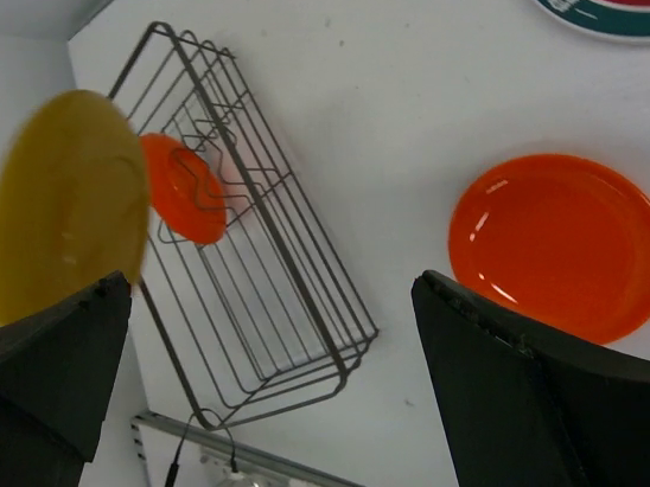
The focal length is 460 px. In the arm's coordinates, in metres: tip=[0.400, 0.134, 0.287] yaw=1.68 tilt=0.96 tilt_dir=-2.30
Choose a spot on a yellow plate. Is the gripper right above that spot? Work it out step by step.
Yellow plate: pixel (69, 217)
Where the gripper would land: (526, 185)
Gap right in the picture ≈ -0.110 m
Gap up in the picture ≈ 0.008 m, ignoring height (the point only appears below the landing spot because of the viewpoint)
Picture right, in the arm's axes = (cos(yaw), sin(yaw)) = (cos(1.68), sin(1.68)) = (-0.109, 0.994)
Picture up, in the arm's axes = (-sin(yaw), cos(yaw)) = (-0.994, -0.109)
Move = gap right × picture right + gap up × picture up = -0.110 × (-0.109, 0.994) + 0.008 × (-0.994, -0.109) = (0.004, -0.110) m
Target = tip + move = (0.400, 0.134) + (0.004, -0.110) = (0.404, 0.024) m
Distance to move = √(0.004² + (-0.110)²) = 0.110 m
Lined up (within 0.02 m)? 0.110 ≥ 0.02, so no
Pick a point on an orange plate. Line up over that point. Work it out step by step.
Orange plate: pixel (188, 193)
Where the gripper would land: (526, 185)
Gap right in the picture ≈ -0.317 m
Gap up in the picture ≈ -0.029 m
Picture right, in the arm's axes = (cos(yaw), sin(yaw)) = (cos(1.68), sin(1.68)) = (-0.109, 0.994)
Picture up, in the arm's axes = (-sin(yaw), cos(yaw)) = (-0.994, -0.109)
Move = gap right × picture right + gap up × picture up = -0.317 × (-0.109, 0.994) + (-0.029) × (-0.994, -0.109) = (0.063, -0.312) m
Target = tip + move = (0.400, 0.134) + (0.063, -0.312) = (0.463, -0.178) m
Distance to move = √(0.063² + (-0.312)²) = 0.318 m
Already lined up (within 0.02 m)? 0.318 ≥ 0.02, so no
